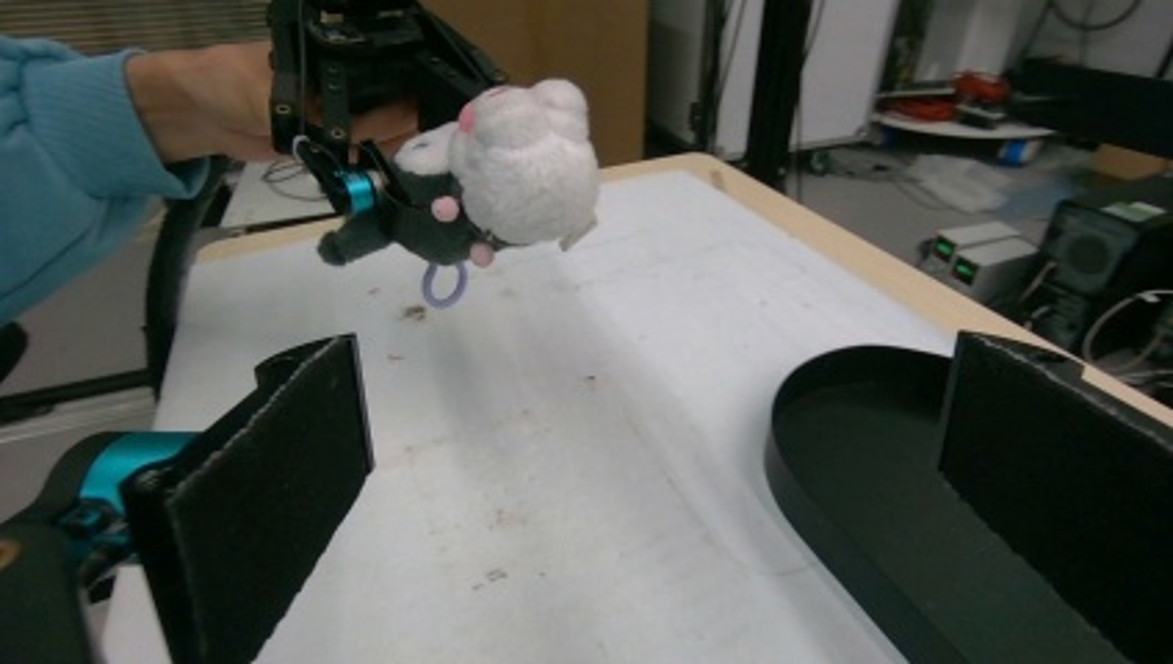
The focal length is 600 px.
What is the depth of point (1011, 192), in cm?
226.6
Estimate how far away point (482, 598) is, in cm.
26.6
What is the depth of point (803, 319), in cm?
43.7
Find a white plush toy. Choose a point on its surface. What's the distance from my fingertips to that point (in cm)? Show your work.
Where the fingertips would meet: pixel (634, 377), depth ≈ 11.2 cm
White plush toy: pixel (515, 150), depth ≈ 19.0 cm
Forward = object depth - fingertip depth = 19.0 - 11.2 = 7.8 cm
Right of the fingertips ≈ -3.1 cm
Down from the fingertips ≈ -6.6 cm
Distance = √(forward² + right² + down²) = √(7.8² + (-3.1)² + (-6.6)²) = 10.7 cm
